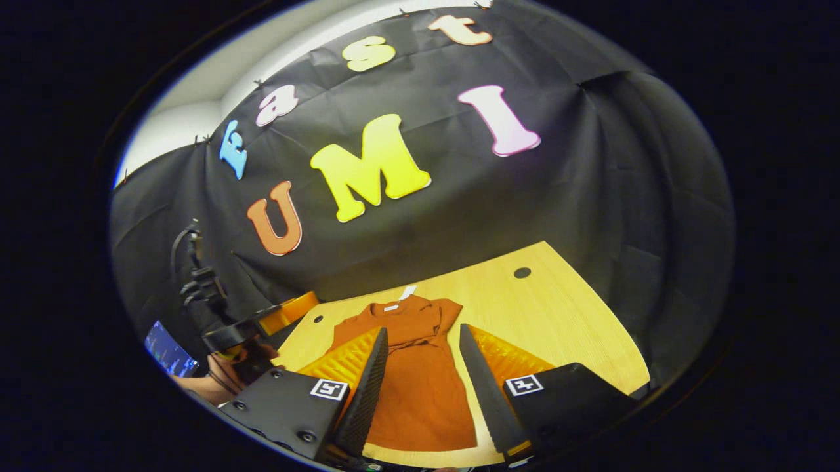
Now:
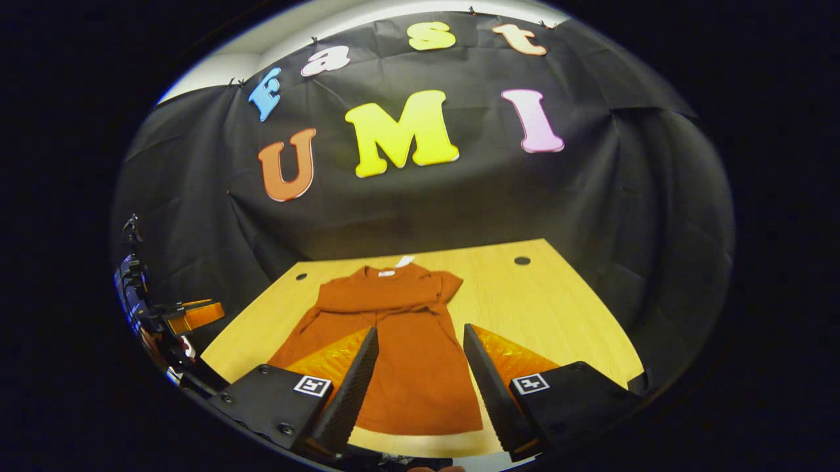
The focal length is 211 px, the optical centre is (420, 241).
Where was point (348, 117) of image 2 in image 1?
[313, 163]
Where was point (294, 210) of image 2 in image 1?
[295, 261]
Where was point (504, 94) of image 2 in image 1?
[461, 98]
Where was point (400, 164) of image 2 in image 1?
[376, 202]
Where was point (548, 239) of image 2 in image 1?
[548, 241]
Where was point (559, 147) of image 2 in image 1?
[535, 142]
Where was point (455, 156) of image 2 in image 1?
[428, 181]
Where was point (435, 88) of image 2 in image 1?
[388, 111]
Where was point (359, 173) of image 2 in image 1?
[341, 218]
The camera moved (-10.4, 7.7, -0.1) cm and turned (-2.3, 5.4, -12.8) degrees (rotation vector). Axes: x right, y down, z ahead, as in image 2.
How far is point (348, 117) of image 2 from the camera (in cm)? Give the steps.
Match in image 1: (313, 163)
Lens distortion: too large to triangulate
Depth by eye ≈ 64.1 cm
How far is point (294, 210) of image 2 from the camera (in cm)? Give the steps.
Match in image 1: (295, 261)
Lens distortion: too large to triangulate
Depth by eye ≈ 76.2 cm
